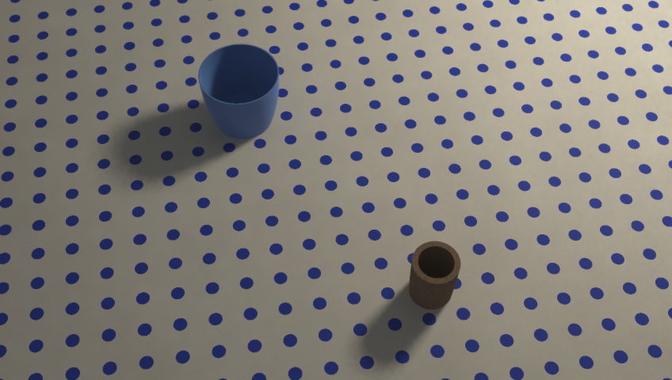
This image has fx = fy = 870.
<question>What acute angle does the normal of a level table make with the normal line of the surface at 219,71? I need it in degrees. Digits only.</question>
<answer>83</answer>
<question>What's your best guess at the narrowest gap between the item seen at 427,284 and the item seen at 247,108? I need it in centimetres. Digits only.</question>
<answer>16.5</answer>
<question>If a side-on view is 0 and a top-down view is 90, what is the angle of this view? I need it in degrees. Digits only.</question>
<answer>56</answer>
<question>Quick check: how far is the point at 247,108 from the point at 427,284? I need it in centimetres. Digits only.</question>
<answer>19.2</answer>
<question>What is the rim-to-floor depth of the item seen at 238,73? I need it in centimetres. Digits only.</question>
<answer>5.0</answer>
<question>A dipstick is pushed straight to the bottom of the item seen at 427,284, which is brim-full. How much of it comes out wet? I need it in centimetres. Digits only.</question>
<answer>3.5</answer>
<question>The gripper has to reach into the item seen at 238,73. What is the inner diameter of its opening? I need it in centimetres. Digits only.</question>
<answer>6.0</answer>
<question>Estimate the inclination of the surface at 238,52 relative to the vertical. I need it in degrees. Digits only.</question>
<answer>2</answer>
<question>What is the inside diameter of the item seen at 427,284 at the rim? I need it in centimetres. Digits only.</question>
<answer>2.5</answer>
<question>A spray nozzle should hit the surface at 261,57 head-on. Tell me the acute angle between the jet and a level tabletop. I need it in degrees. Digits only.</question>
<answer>3</answer>
